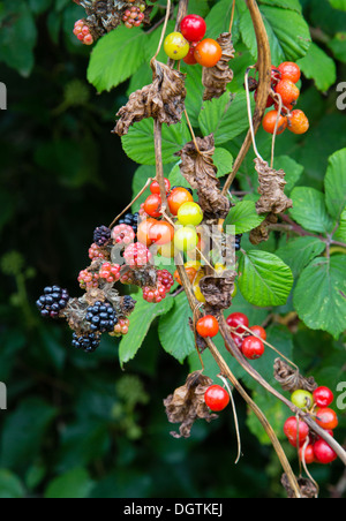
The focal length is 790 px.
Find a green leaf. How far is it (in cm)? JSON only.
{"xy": [278, 34], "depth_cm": 41.2}
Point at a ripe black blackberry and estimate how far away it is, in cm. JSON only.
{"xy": [52, 301], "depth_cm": 34.1}
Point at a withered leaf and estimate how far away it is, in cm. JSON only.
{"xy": [204, 176], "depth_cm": 34.4}
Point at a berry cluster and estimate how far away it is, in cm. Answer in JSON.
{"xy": [302, 430], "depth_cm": 35.5}
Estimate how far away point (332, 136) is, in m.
0.55
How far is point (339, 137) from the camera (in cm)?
54.4
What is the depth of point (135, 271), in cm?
33.8
